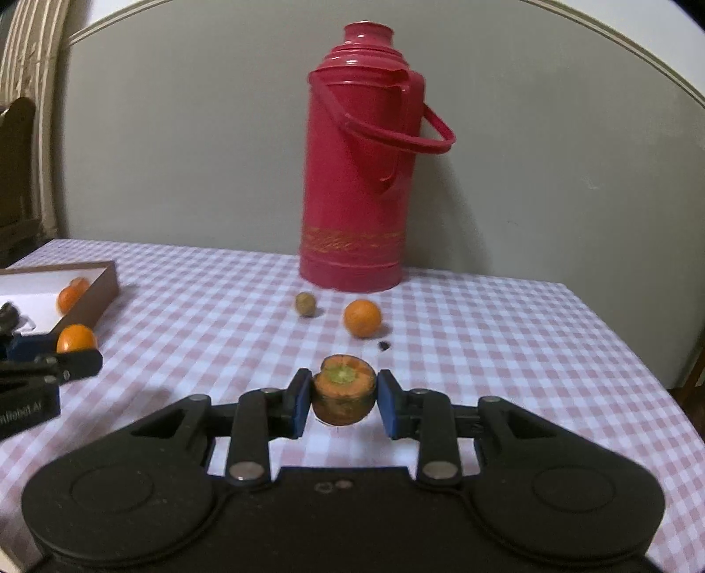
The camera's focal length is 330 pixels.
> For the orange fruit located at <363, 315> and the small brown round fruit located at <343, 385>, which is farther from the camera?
The orange fruit
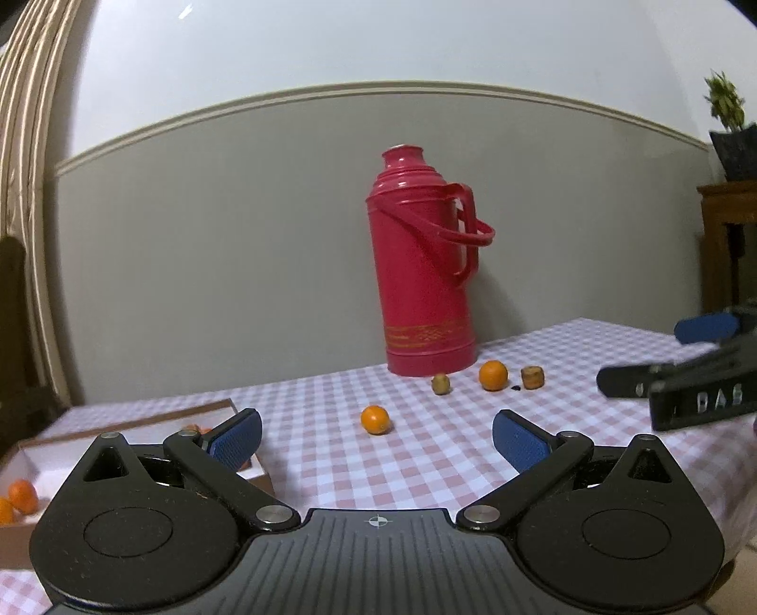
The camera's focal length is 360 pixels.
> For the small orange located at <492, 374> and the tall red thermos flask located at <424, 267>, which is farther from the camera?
The tall red thermos flask
